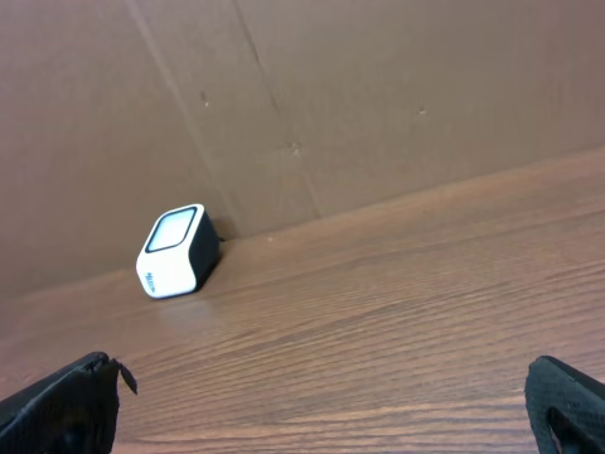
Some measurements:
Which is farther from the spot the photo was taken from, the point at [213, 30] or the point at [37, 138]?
the point at [37, 138]
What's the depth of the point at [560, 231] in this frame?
16 inches
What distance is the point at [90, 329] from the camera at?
24 inches
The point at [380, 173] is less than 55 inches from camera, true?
yep
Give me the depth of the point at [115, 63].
24 inches
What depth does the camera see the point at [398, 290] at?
17 inches
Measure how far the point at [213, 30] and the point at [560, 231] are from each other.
20 inches
